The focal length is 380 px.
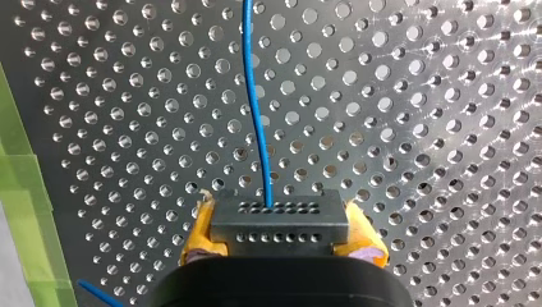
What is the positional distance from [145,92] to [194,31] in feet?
0.178

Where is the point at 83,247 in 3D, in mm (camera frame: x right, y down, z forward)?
(-149, 66, 305)

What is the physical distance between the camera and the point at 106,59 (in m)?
0.258

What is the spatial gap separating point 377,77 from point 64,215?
0.252 m

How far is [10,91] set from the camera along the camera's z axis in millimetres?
273

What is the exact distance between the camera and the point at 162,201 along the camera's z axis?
28.5 cm

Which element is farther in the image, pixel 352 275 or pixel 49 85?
pixel 49 85

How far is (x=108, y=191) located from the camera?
28.8cm

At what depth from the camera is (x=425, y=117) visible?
247mm

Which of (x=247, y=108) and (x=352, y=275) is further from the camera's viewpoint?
(x=247, y=108)

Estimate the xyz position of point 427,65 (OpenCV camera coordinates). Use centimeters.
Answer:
(9.5, -6.0, 23.7)

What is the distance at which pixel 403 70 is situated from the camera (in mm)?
240

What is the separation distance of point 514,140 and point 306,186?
0.445 ft

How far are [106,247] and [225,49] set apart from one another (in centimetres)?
18.1

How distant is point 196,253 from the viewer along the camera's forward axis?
0.354ft

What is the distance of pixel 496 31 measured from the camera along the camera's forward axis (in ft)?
0.746

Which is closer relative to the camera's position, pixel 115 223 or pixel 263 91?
pixel 263 91
